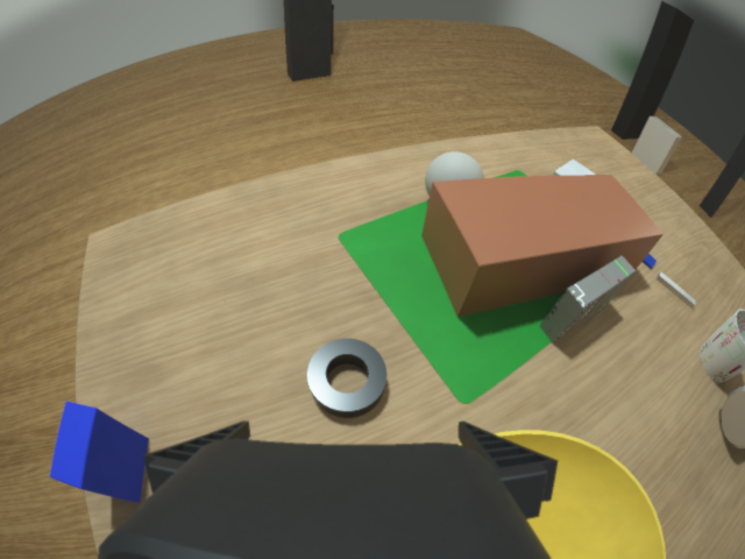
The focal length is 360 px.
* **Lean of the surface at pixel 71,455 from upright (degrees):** 90 deg
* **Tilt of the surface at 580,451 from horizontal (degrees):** 65 deg
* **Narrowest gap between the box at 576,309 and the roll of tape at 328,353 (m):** 0.154 m
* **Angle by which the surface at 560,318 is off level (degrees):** 90 deg
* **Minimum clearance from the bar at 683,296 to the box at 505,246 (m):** 0.046 m
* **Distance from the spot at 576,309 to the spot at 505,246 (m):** 0.080 m
